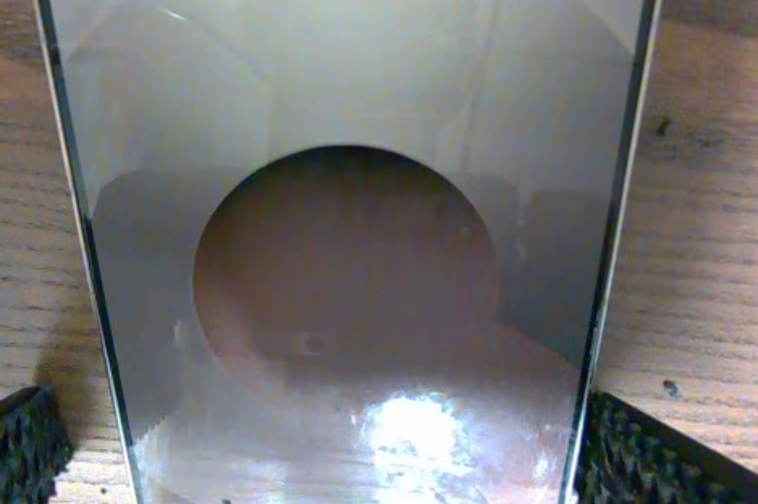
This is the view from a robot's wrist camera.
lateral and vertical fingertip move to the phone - 0 centimeters to the right; 6 centimeters up
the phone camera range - 7 centimeters
